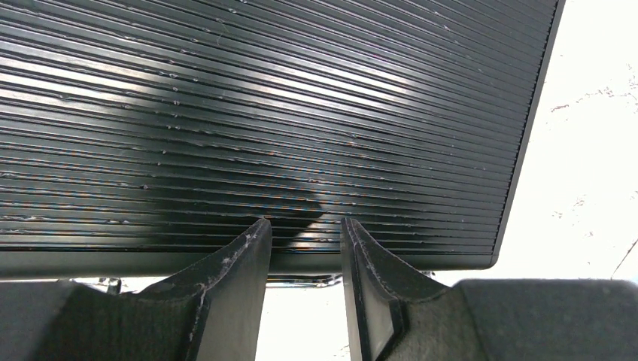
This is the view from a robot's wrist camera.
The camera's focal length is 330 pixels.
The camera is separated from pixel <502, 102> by 20.8 centimetres.
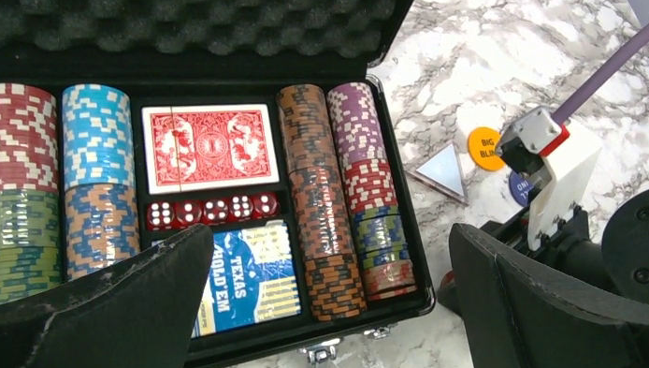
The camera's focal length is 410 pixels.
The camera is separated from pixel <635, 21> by 57.8 centimetres.
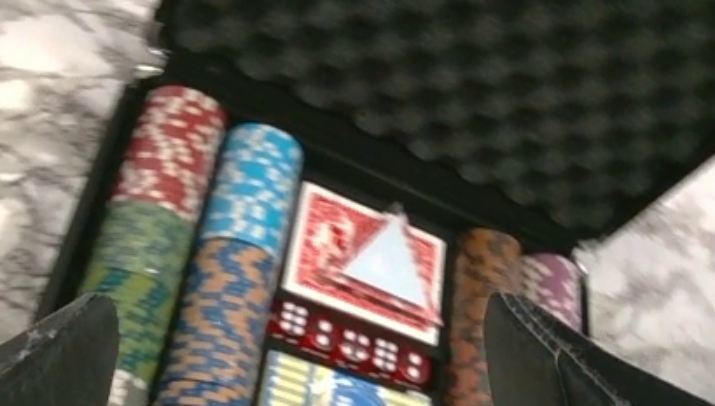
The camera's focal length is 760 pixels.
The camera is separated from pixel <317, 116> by 40.7 centimetres.
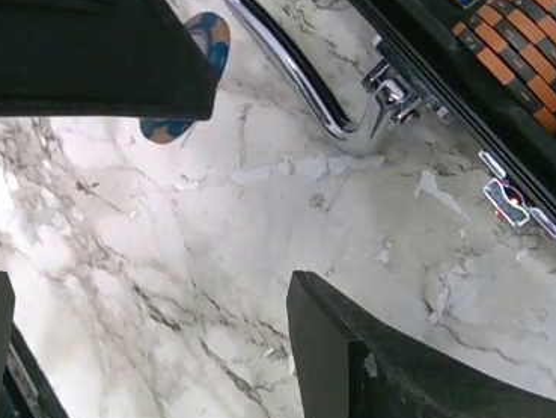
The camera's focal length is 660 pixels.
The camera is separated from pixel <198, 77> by 15.9 centimetres.
